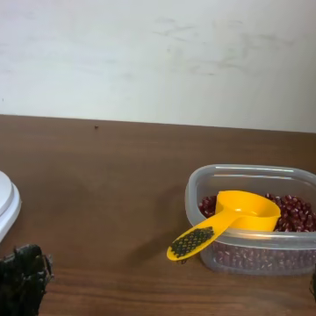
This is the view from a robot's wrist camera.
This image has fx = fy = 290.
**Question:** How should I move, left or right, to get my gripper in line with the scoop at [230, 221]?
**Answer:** Looks like right.

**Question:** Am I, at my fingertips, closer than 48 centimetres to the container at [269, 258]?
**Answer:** yes

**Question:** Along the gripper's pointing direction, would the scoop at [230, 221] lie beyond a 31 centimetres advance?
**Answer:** no

